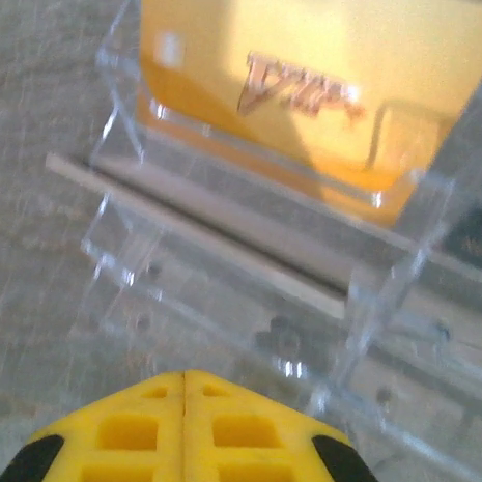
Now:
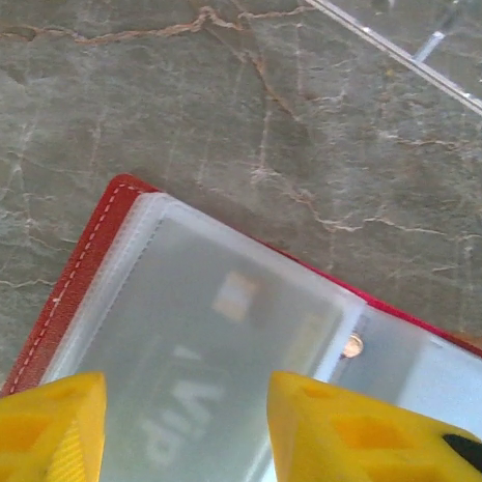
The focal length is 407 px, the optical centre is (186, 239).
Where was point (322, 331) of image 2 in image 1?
out of view
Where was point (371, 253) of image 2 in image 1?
out of view
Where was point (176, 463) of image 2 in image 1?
out of view
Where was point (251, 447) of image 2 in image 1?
out of view
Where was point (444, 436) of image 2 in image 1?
on the gripper
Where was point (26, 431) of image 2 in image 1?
on the gripper
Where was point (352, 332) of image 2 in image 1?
out of view
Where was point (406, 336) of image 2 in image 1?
out of view
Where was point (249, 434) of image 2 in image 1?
out of view
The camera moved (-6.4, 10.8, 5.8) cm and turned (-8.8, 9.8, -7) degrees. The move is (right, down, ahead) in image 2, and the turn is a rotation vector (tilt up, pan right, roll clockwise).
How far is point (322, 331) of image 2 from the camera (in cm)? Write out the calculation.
In image 1: out of view, so can't triangulate
Depth by eye ≈ 10.3 cm
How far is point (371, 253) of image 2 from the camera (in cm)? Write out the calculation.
In image 1: out of view, so can't triangulate
Depth by eye ≈ 11.7 cm
